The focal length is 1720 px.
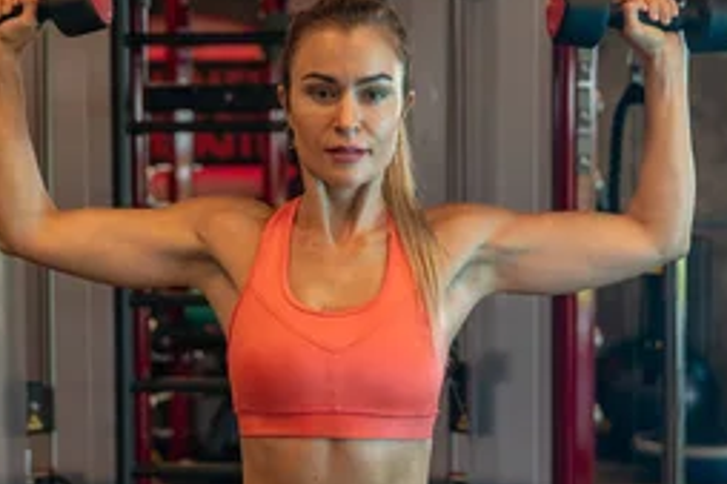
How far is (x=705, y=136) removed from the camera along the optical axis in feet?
27.5

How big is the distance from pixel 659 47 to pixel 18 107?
893 millimetres

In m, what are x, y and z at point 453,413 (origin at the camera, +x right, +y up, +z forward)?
(0.21, -0.40, 4.04)

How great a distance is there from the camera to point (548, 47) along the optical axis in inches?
154

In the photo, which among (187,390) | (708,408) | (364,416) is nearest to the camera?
(364,416)

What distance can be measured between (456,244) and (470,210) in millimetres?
81

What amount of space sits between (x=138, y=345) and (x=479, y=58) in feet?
3.55

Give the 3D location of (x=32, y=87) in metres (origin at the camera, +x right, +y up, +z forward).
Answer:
(-0.79, 0.37, 4.13)

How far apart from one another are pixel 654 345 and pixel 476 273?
8.13 ft

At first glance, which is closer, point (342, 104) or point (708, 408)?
point (342, 104)

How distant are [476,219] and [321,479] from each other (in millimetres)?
444

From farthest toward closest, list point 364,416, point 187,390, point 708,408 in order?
point 708,408 → point 187,390 → point 364,416

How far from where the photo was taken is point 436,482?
411cm

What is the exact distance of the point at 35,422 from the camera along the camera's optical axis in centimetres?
413

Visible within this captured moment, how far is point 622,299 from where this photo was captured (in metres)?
8.59

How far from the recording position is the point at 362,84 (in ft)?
7.47

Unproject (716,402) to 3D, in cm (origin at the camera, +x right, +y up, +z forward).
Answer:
(165, -75, 804)

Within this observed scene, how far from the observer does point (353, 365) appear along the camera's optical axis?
2254 millimetres

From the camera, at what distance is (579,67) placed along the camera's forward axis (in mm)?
3800

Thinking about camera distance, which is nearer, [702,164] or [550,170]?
[550,170]

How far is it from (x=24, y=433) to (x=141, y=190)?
679mm

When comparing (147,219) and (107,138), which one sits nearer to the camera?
(147,219)

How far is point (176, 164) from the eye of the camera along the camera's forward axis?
640 centimetres
